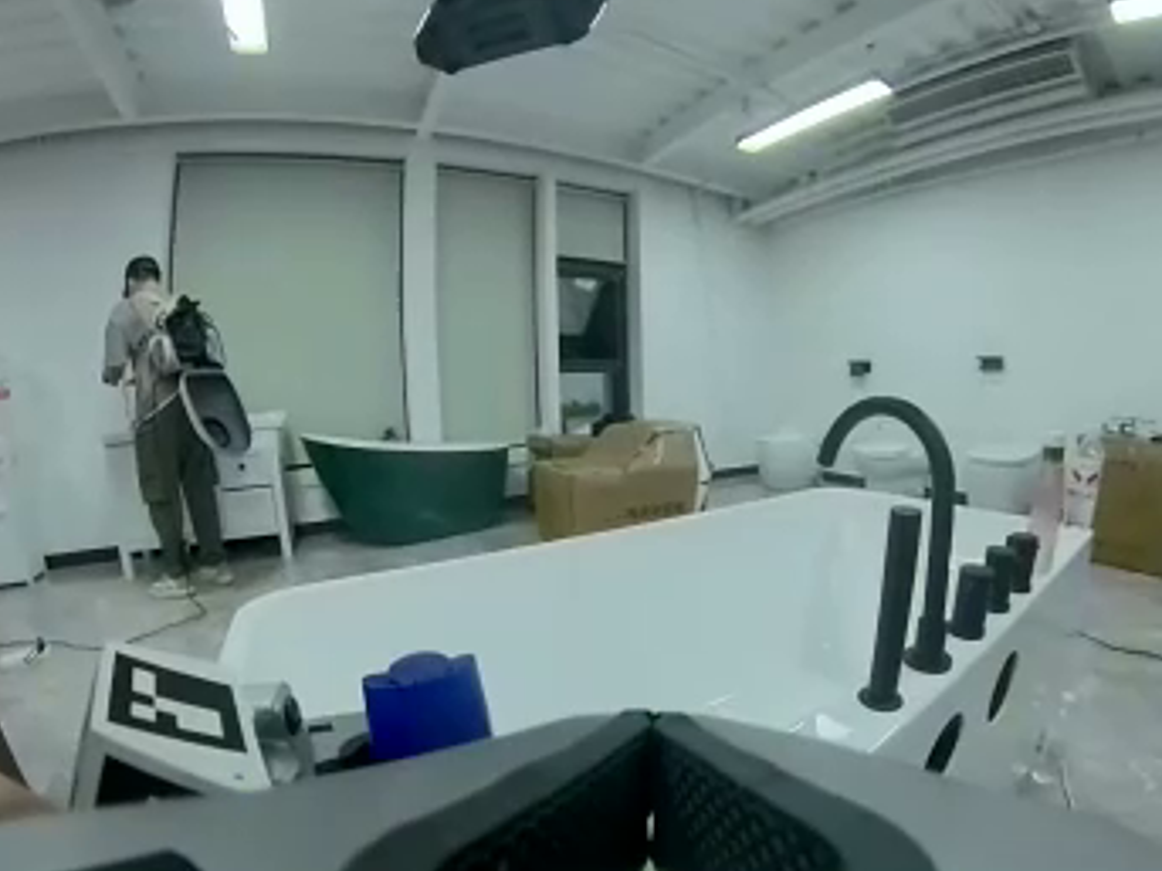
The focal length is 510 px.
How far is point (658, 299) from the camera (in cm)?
438.2
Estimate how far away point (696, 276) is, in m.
4.539
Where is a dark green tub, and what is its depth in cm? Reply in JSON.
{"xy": [408, 479], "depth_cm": 279.9}
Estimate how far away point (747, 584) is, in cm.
127.6
